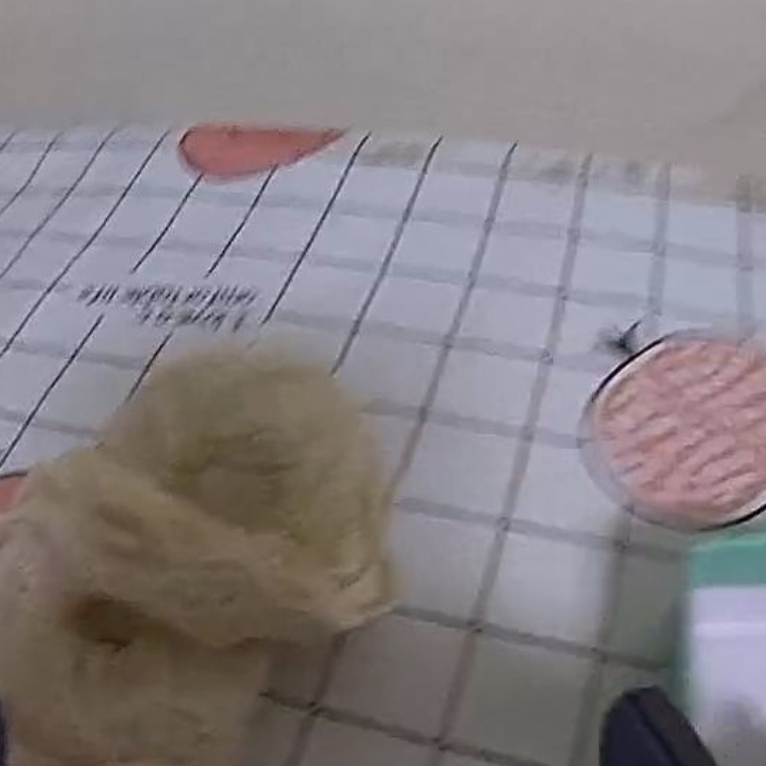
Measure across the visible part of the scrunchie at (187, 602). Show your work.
Physical size: about 6.5 cm
Edges: (50, 460), (281, 661)
Size in pixels = sqrt((281 - 50)^2 + (661 - 460)^2) = 306 px
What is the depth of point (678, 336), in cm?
23.6
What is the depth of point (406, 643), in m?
0.193
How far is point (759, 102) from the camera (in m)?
0.302
